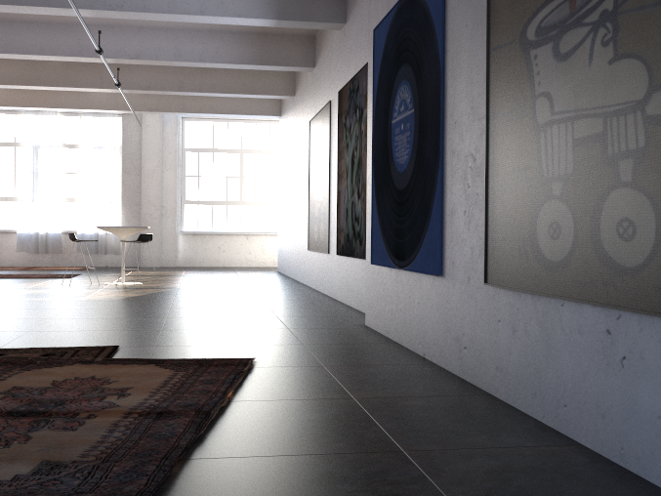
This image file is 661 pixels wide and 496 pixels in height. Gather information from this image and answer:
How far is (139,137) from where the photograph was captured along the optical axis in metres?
21.5

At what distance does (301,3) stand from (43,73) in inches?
278

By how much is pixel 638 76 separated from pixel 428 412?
6.17 feet

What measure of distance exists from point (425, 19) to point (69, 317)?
4.75 m

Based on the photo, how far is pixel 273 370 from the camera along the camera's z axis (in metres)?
5.38

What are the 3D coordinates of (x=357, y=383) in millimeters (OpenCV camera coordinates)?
(158, 770, 4938)

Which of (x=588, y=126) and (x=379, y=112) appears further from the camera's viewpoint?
(x=379, y=112)

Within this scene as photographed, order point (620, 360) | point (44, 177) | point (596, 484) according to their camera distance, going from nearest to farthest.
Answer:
point (596, 484) < point (620, 360) < point (44, 177)

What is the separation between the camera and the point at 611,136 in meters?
3.23

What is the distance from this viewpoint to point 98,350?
614cm

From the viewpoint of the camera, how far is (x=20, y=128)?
21.2 meters

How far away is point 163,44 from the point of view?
13.2 m

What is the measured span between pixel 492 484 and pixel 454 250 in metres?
2.50

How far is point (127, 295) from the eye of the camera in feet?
38.5

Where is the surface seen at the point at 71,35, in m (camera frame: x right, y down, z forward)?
(-3.87, -3.18, 13.02)

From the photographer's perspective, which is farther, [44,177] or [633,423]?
[44,177]

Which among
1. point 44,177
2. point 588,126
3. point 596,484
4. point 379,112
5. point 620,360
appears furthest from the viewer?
point 44,177

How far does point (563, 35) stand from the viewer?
12.0ft

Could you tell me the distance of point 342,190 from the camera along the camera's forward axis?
427 inches

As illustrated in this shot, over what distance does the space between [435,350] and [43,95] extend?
49.2ft

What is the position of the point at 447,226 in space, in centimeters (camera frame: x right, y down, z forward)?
(74, -14, 544)

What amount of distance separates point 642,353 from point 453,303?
2311 mm
